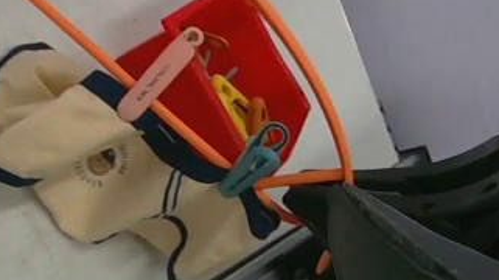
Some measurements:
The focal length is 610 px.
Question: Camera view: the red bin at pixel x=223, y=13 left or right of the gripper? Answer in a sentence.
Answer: To line up with the red bin at pixel x=223, y=13, the gripper must shift right.

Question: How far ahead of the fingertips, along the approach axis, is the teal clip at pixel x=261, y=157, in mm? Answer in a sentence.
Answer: For the fingertips to be even with the teal clip at pixel x=261, y=157, the arm must advance 126 mm.

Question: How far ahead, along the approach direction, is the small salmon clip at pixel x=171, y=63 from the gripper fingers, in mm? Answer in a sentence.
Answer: In the pointing direction, the distance still to close between the jaws and the small salmon clip at pixel x=171, y=63 is 172 mm.

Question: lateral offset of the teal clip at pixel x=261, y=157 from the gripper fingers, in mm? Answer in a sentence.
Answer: Lining my fingers up with the teal clip at pixel x=261, y=157 takes a sideways move of 50 mm to the right.

